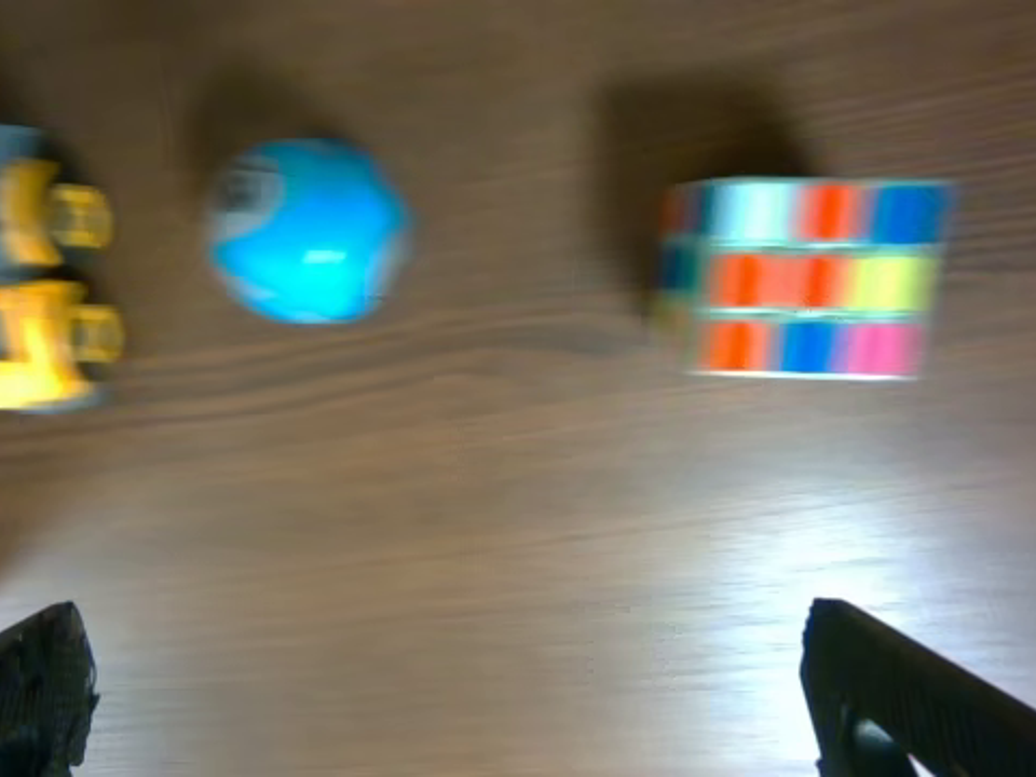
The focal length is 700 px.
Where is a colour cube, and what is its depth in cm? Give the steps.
Pixel: (801, 255)
Edge pixels: (803, 376), (807, 180)
Size in pixels = sqrt((807 - 803)^2 + (376 - 180)^2) = 196 px
Actual size ≈ 5.5 cm
Depth = focal length * actual size / size in pixels = 700 * 5.5 / 196 = 19.6 cm
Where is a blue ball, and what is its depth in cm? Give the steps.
Pixel: (307, 212)
Edge pixels: (308, 141), (308, 322)
Size in pixels = 322 - 141 = 181 px
Actual size ≈ 5.5 cm
Depth = focal length * actual size / size in pixels = 700 * 5.5 / 181 = 21.3 cm
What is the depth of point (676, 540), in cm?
27.6
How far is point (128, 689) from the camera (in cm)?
31.8
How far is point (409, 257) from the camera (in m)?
0.26
